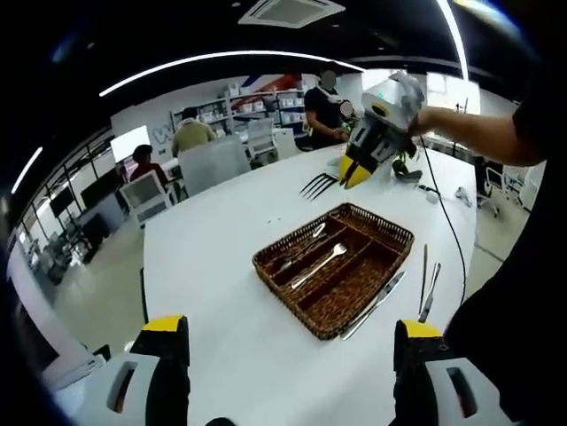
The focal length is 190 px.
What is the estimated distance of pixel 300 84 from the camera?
4.776 meters

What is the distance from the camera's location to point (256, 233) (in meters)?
0.588

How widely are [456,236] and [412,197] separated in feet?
0.897

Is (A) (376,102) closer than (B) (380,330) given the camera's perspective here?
Yes

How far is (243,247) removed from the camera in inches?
21.38

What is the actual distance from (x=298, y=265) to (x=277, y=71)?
620.9 cm

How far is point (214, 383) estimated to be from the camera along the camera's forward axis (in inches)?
9.27

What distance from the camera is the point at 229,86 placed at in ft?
11.966

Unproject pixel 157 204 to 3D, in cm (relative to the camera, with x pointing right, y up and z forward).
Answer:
(-147.0, 29.1, 158.8)

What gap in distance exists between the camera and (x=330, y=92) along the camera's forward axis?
4.346ft

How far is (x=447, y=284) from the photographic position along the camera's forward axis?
13.23 inches

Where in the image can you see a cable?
(449, 223)

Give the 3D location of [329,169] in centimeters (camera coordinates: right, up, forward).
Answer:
(18.7, 34.1, 98.3)

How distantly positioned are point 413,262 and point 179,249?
72.9 cm

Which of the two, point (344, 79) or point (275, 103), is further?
point (344, 79)

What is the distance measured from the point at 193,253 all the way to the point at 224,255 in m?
0.123

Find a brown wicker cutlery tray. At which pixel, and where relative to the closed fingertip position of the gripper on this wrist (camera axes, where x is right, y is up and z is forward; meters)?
(389, 235), offset (0.273, 0.040, 0.366)

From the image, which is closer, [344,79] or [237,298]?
[237,298]

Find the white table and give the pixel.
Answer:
(212, 248)

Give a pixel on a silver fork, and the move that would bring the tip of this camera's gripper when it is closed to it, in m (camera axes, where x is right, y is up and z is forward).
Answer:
(337, 250), offset (0.111, 0.003, 0.341)

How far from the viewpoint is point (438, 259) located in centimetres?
40.2
